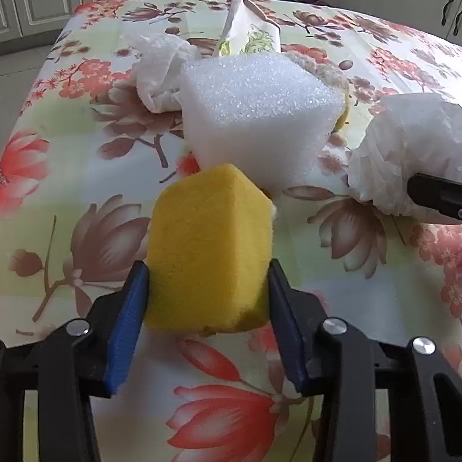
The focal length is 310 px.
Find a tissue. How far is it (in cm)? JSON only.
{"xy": [419, 132], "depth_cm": 13.8}
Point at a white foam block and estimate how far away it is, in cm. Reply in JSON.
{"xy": [259, 114], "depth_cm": 12.8}
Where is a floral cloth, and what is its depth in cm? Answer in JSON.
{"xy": [206, 428], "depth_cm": 10.5}
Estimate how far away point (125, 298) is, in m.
0.094
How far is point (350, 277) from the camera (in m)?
0.149
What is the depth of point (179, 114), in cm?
21.4
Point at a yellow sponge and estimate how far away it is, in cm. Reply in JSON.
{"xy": [209, 255], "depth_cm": 11.0}
